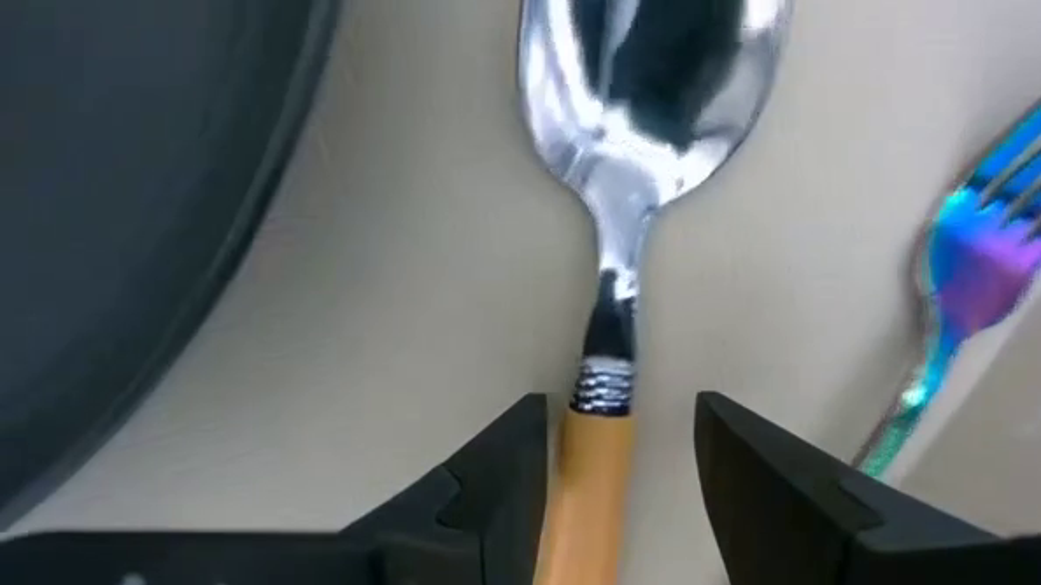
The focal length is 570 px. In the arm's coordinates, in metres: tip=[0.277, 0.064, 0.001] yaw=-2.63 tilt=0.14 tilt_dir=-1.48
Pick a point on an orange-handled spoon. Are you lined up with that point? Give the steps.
Orange-handled spoon: pixel (640, 105)
Spot straight below the gripper: (615, 413)
Error right in the image ≈ 0.004 m
Error up in the image ≈ 0.058 m
Image right, in the arm's axes = (cos(yaw), sin(yaw)) = (cos(-2.63), sin(-2.63)) = (-0.872, -0.490)
Image up, in the arm's axes = (-sin(yaw), cos(yaw)) = (0.490, -0.872)
Move = error right × image right + error up × image up = 0.004 × (-0.872, -0.490) + 0.058 × (0.490, -0.872) = (0.025, -0.053) m
Goal = tip + move = (0.277, 0.064) + (0.025, -0.053) = (0.302, 0.011) m
Length of the move = √(0.025² + (-0.053)²) = 0.059 m
Lined up (within 0.02 m)? 0.059 ≥ 0.02, so no
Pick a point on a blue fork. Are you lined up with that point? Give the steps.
Blue fork: pixel (956, 298)
Spot straight below the gripper: (615, 413)
Error right in the image ≈ 0.069 m
Error up in the image ≈ 0.022 m
Image right, in the arm's axes = (cos(yaw), sin(yaw)) = (cos(-2.63), sin(-2.63)) = (-0.872, -0.490)
Image up, in the arm's axes = (-sin(yaw), cos(yaw)) = (0.490, -0.872)
Move = error right × image right + error up × image up = 0.069 × (-0.872, -0.490) + 0.022 × (0.490, -0.872) = (-0.049, -0.053) m
Goal = tip + move = (0.277, 0.064) + (-0.049, -0.053) = (0.228, 0.011) m
Length of the move = √((-0.049)² + (-0.053)²) = 0.072 m
Lined up (within 0.02 m)? 0.072 ≥ 0.02, so no
